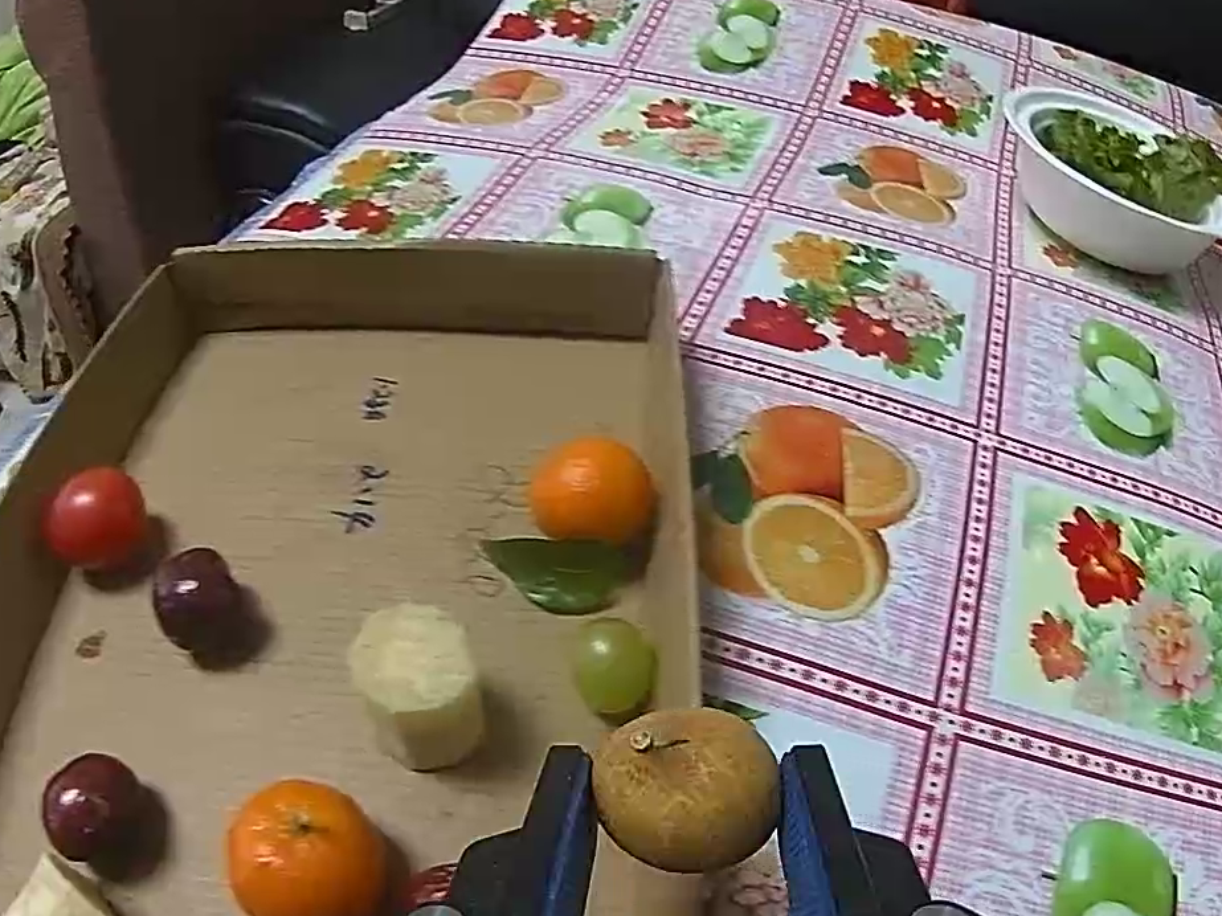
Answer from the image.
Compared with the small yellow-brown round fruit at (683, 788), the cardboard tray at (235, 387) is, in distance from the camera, farther.
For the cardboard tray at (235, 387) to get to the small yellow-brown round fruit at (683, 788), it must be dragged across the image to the right.
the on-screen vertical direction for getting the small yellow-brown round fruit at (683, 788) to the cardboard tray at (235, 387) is up
